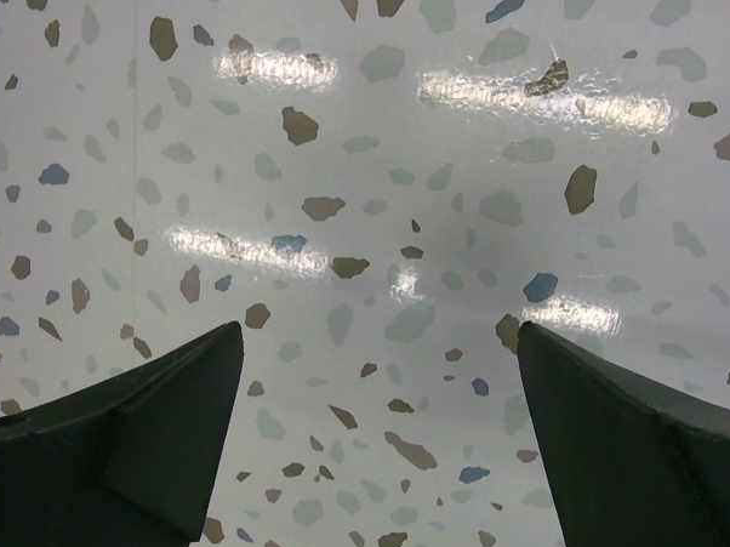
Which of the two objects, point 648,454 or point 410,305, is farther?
point 410,305

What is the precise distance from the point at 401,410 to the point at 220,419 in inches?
5.09

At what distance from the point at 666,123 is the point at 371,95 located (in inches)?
4.79

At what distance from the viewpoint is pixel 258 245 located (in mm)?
239

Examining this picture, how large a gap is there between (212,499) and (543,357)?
23.9cm

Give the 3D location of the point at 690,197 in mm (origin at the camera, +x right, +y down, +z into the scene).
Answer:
(134, -31, 189)

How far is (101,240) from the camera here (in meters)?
0.260

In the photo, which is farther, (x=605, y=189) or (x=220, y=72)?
(x=220, y=72)

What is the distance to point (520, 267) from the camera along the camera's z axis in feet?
0.695

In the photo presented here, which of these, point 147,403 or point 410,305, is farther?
point 410,305

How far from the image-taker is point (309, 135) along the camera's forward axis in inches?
8.68

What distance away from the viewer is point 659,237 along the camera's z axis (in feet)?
0.641

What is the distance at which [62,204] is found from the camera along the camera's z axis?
0.260 meters

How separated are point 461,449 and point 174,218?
0.615 ft

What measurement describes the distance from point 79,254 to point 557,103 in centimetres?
25.3

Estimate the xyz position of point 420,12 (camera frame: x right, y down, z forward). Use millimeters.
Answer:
(23, -109, 198)

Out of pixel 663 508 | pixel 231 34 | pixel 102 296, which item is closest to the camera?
pixel 663 508

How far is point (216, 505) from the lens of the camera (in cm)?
28.4

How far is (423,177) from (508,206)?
40 mm

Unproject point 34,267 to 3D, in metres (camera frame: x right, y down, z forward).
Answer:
(-0.187, -0.003, 0.274)

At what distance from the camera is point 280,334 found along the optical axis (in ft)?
0.813

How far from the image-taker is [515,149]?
0.201 metres

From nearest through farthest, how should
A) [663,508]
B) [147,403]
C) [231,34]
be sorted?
1. [663,508]
2. [147,403]
3. [231,34]
